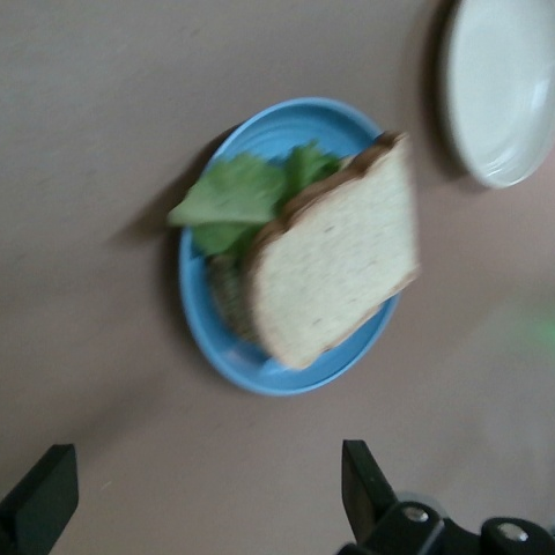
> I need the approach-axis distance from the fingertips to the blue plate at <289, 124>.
approximately 146 millimeters
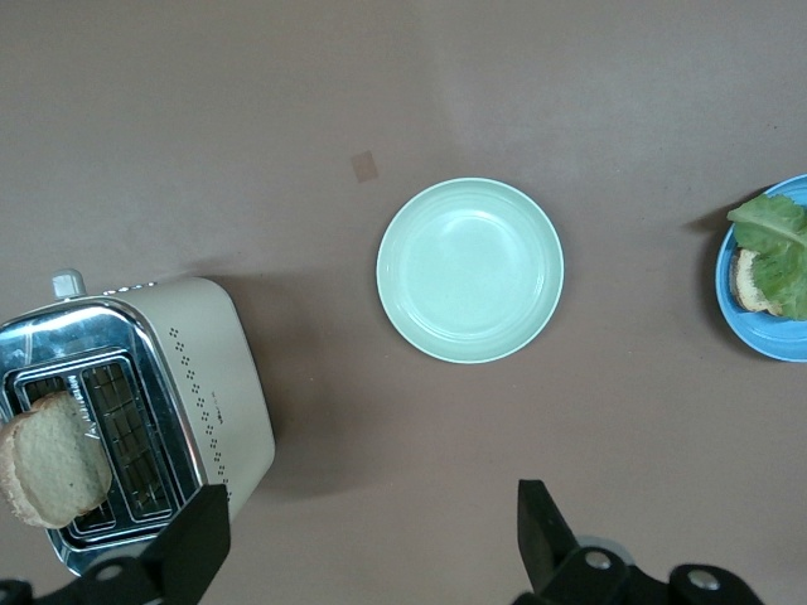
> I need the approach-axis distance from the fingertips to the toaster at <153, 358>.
approximately 228 millimeters
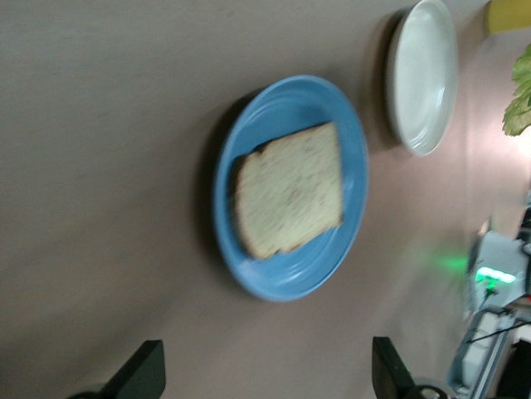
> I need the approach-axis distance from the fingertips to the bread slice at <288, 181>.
approximately 154 millimeters
